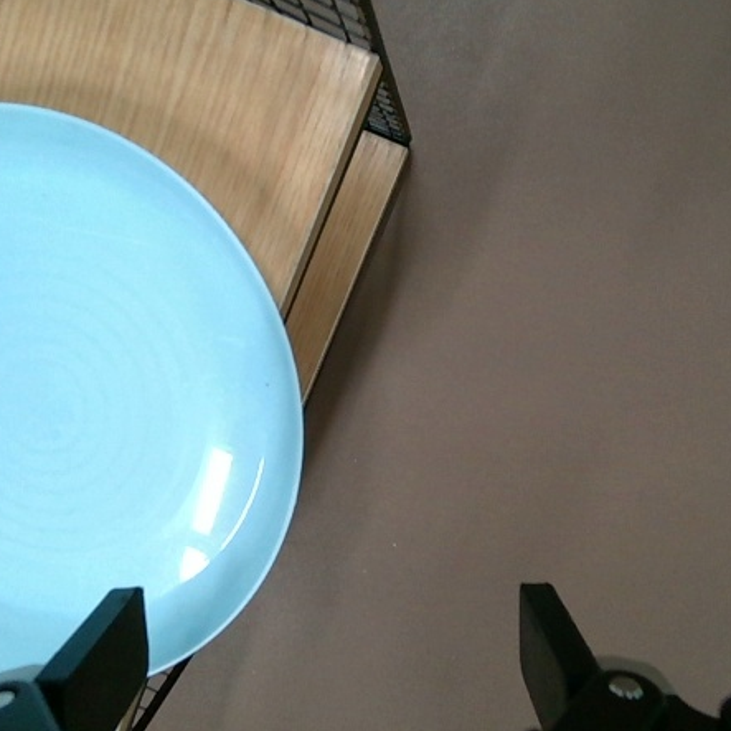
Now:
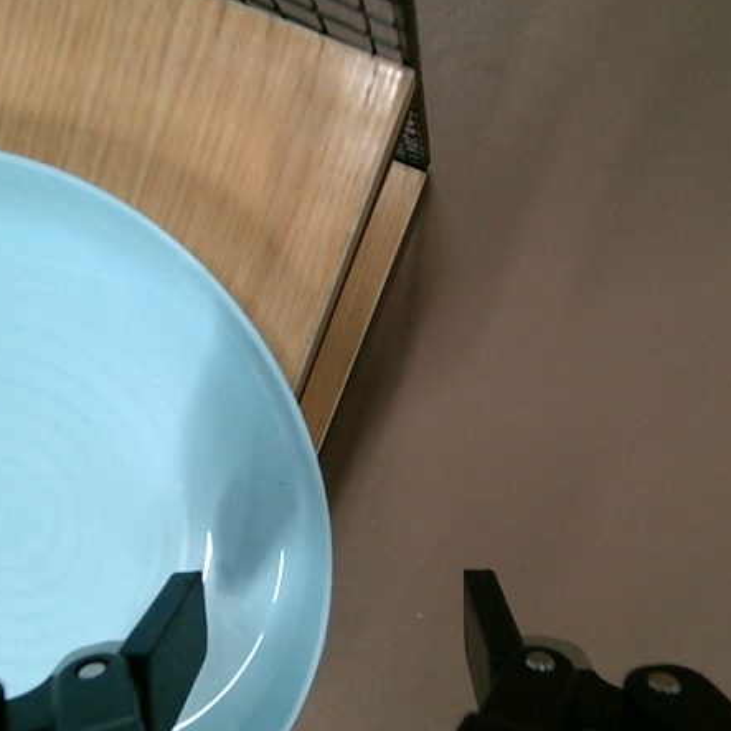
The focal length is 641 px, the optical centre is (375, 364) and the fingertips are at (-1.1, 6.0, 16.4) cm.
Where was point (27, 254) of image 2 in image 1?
[69, 196]
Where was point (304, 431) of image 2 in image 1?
[286, 343]
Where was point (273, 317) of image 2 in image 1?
[263, 250]
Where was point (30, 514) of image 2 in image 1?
[64, 409]
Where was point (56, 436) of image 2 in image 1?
[88, 345]
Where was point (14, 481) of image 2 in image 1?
[52, 382]
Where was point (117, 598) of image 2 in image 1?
[135, 475]
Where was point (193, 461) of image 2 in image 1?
[197, 368]
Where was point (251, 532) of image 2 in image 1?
[242, 422]
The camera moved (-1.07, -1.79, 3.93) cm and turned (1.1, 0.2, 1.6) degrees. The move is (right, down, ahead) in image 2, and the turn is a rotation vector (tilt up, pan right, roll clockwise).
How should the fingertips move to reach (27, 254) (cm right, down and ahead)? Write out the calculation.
Same point in image 1: (69, 196)
Lens distortion: small
Corrected for the turn = (69, 196) rotated by (-1.1, -0.2, -1.6) degrees = (63, 217)
Parallax in y = 217 - 254 = -37 px
Pixels from centre = 217 - 364 = -147 px
Depth = (focal length · move down - pixels from centre · move ahead) / parallax = (641 · (-1.79) - (-147) · 3.93) / (-37) = (-1147.39 - (-577.71)) / (-37) = -569.68 / (-37) = 15.4 cm
Right of the camera = (x - centre x) · depth / focal length = (27 - 375) · 15.4 / 641 = -8.4 cm
Down from the camera = (y - centre y) · depth / focal length = (254 - 364) · 15.4 / 641 = -2.6 cm
From the fingertips = (right, down, depth) - fingertips = (-8.4, -2.6, 15.4) - (-1.1, 6.0, 16.4) = (-7.3, -8.6, -1.0) cm
Between the fingers? no
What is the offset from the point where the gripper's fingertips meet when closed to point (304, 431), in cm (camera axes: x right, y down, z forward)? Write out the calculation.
Same point in image 1: (286, 343)
Lens distortion: small
Corrected for the turn = (286, 343) rotated by (-1.1, -0.2, -1.6) degrees = (283, 358)
Parallax in y = 358 - 431 = -73 px
Pixels from centre = 358 - 364 = -6 px
Depth = (focal length · move down - pixels from centre · move ahead) / parallax = (641 · (-1.79) - (-6) · 3.93) / (-73) = (-1147.39 - (-23.58)) / (-73) = -1123.81 / (-73) = 15.4 cm
Right of the camera = (x - centre x) · depth / focal length = (304 - 375) · 15.4 / 641 = -1.7 cm
Down from the camera = (y - centre y) · depth / focal length = (431 - 364) · 15.4 / 641 = 1.6 cm
From the fingertips = (right, down, depth) - fingertips = (-1.7, 1.6, 15.4) - (-1.1, 6.0, 16.4) = (-0.6, -4.4, -1.0) cm
Between the fingers? no
